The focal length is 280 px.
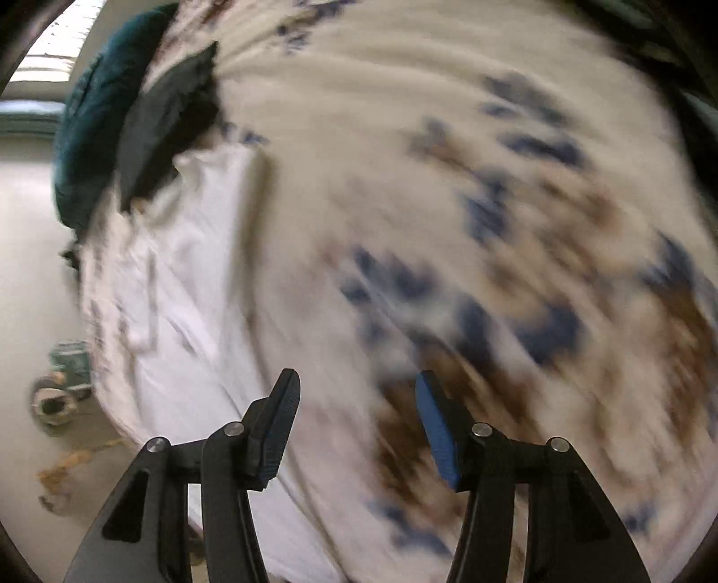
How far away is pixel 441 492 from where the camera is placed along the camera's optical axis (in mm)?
160

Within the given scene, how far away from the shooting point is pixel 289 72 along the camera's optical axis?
18.6 centimetres

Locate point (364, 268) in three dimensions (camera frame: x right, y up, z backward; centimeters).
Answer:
(0.4, 2.1, -17.6)

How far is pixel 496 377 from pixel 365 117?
0.191 metres

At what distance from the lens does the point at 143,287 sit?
33.6 centimetres

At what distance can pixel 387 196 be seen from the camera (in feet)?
0.543

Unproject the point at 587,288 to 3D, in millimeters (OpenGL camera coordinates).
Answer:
(129, 8, -118)

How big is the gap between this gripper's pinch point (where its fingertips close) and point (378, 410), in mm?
61

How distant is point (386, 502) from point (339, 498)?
44 millimetres

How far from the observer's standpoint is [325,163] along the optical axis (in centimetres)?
18.2

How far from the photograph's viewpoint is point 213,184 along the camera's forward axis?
23.9 cm

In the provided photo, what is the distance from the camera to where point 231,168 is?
0.226m

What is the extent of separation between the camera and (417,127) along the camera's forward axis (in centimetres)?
15.1

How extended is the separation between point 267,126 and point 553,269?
24.6 centimetres

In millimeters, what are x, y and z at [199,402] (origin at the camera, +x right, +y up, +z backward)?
(-182, -116, -268)

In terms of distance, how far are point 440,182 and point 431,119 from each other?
0.046 metres

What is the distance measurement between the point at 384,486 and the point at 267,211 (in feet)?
0.771

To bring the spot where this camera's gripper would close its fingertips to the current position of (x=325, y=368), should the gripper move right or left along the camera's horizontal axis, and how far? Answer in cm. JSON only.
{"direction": "left", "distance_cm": 2.4}

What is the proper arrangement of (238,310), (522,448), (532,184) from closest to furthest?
1. (522,448)
2. (532,184)
3. (238,310)

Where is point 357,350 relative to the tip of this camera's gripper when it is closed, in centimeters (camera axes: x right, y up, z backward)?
(-0.2, 0.5, -5.2)

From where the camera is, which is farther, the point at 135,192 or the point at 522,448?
the point at 135,192

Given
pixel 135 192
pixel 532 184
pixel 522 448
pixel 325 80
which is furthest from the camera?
pixel 135 192

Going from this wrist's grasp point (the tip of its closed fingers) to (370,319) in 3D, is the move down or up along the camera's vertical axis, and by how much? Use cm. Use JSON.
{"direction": "up", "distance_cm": 2.5}

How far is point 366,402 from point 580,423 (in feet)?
0.479

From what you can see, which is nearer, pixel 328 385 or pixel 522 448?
pixel 522 448

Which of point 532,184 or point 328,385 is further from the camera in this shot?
point 328,385

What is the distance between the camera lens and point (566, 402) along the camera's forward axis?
4.93 inches
